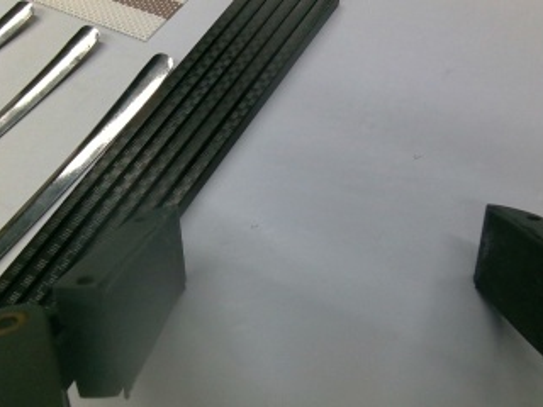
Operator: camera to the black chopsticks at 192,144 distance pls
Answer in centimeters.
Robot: 11.9 cm.
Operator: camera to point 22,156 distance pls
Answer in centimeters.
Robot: 12.8 cm.
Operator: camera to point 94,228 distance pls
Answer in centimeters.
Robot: 10.9 cm.
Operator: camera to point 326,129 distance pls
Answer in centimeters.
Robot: 12.3 cm.
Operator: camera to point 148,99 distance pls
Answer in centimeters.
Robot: 12.9 cm.
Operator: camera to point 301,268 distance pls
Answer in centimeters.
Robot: 10.2 cm.
